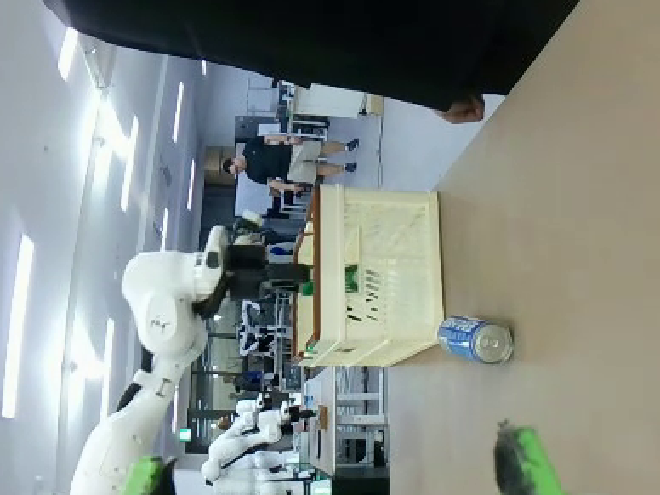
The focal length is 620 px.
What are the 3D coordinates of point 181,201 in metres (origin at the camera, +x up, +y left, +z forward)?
(0.364, 1.147, 4.681)

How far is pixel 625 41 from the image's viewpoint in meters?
0.45

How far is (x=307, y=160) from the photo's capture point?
4.76 meters

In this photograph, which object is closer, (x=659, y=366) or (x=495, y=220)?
(x=659, y=366)

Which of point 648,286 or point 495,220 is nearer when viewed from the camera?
point 648,286

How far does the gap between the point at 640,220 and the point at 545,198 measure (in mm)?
173

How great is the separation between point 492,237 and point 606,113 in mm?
284

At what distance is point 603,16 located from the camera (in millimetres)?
482

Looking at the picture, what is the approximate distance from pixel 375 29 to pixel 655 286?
39.9 centimetres

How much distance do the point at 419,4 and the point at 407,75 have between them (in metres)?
0.10

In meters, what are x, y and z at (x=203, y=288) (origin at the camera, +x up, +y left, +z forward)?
(-0.060, 0.191, 0.920)

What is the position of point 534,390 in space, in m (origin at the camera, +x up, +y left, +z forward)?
(-0.142, -0.207, 0.590)

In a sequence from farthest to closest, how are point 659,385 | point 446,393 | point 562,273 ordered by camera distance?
point 446,393
point 562,273
point 659,385

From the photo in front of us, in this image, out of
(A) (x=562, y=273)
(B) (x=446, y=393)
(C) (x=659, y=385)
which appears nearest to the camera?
(C) (x=659, y=385)

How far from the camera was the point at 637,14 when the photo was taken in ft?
1.40

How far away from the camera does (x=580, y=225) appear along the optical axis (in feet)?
1.71

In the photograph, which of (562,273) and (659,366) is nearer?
(659,366)

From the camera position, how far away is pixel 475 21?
24.91 inches

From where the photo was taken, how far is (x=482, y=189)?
2.604ft

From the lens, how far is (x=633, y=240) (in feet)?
1.43

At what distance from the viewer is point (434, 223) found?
89.6 cm

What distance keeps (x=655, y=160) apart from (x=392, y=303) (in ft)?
1.58

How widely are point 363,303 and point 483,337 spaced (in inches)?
8.73
